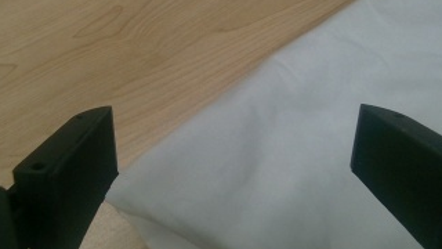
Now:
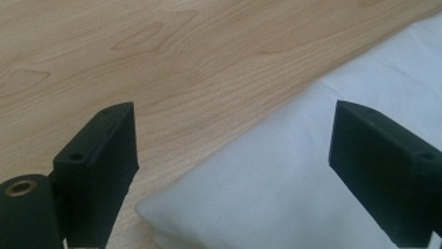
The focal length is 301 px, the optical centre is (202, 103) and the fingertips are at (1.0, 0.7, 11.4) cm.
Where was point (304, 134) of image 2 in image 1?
[251, 113]
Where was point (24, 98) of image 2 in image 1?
out of view
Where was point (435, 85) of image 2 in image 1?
[386, 53]
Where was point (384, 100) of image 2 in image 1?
[333, 72]
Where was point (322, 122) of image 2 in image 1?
[269, 100]
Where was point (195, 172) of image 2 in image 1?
[152, 151]
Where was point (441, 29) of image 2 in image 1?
out of view
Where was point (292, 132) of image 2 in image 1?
[238, 111]
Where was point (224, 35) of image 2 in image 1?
[183, 14]
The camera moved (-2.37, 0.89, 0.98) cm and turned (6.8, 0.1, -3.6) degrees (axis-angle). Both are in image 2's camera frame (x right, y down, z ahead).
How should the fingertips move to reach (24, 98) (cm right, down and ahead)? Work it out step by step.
Match in image 1: out of view, so can't triangulate
Depth ≈ 16.2 cm
Right of the camera = (x − centre x) × depth ÷ focal length = (24 − 202) × 16.2 ÷ 301 = -9.6 cm
Down from the camera = (y − centre y) × depth ÷ focal length = (98 − 103) × 16.2 ÷ 301 = -0.3 cm
From the fingertips = (right, down, depth) − fingertips = (-9.6, -0.3, 16.2) − (1.0, 0.7, 11.4) = (-10.6, -1.0, 4.8) cm
Is that point where the fingertips would close? no
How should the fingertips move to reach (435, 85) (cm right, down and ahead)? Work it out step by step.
Match in image 1: (386, 53)
Lens distortion: small
Without the rotation = (386, 53) rotated by (-6.8, -0.1, 3.6) degrees = (385, 101)
Shift in x = 385 − 435 = -50 px
Pixels from centre = 385 − 202 = 183 px
Depth = (focal length × move right − pixels from centre × move ahead) ÷ shift = (301 × (-2.37) − 183 × 0.98) ÷ (-50) = (-713.37 − 179.34) ÷ (-50) = -892.71 ÷ (-50) = 17.9 cm
Right of the camera ≈ 14.1 cm
Down from the camera ≈ -1.1 cm
From the fingertips = (right, down, depth) − fingertips = (14.1, -1.1, 17.9) − (1.0, 0.7, 11.4) = (13.1, -1.8, 6.5) cm
Is that point where the fingertips would close? no
